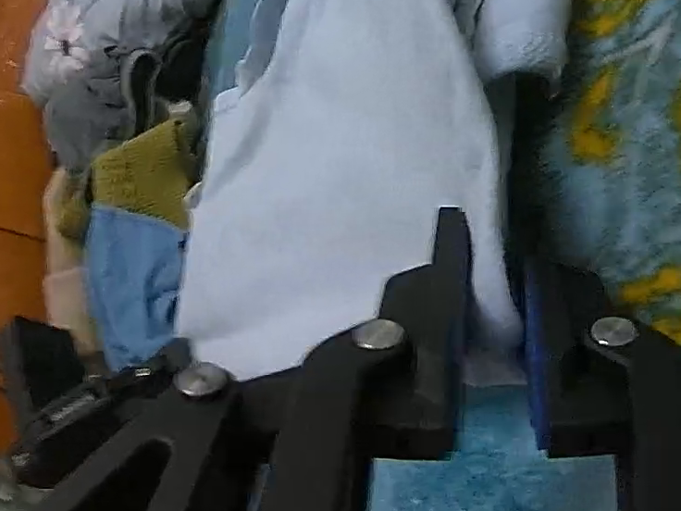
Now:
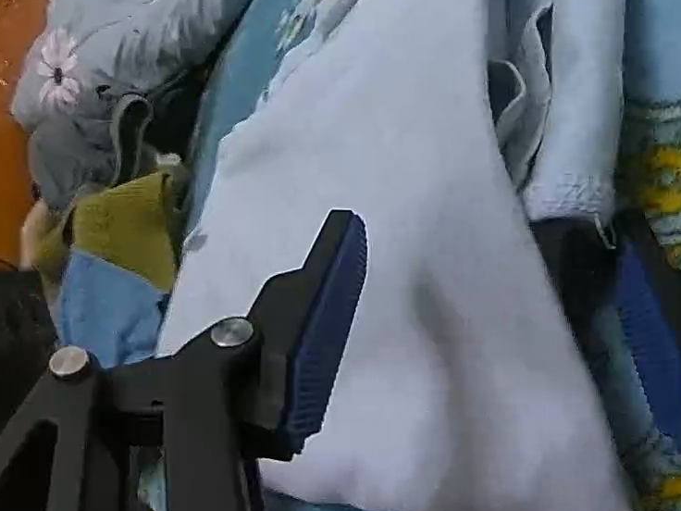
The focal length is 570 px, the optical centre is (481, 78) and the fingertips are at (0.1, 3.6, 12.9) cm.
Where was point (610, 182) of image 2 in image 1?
[561, 36]
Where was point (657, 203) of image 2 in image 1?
[590, 29]
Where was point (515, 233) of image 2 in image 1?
[474, 103]
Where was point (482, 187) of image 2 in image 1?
[446, 73]
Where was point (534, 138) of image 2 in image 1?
[487, 10]
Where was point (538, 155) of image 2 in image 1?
[492, 23]
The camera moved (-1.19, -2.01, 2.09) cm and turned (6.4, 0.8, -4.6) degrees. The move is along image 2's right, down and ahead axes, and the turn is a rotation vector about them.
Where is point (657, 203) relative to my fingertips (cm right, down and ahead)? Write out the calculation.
Match in image 1: (590, 29)
Lens distortion: small
Without the rotation = (590, 29) rotated by (-6.4, -0.8, 4.6) degrees = (583, 101)
Disparity in y = 101 − 203 = -102 px
Pixels from centre = 101 − 78 = 23 px
Depth = (focal length × move down − pixels from centre × move ahead) / disparity = (570 × (-2.01) − 23 × 2.09) / (-102) = (-1145.7 − 48.07) / (-102) = -1193.77 / (-102) = 11.7 cm
Right of the camera ≈ 3.8 cm
Down from the camera ≈ 2.7 cm
From the fingertips = (right, down, depth) − fingertips = (3.8, 2.7, 11.7) − (0.1, 3.6, 12.9) = (3.7, -0.9, -1.2) cm
Would the fingertips close on that exact spot? maybe
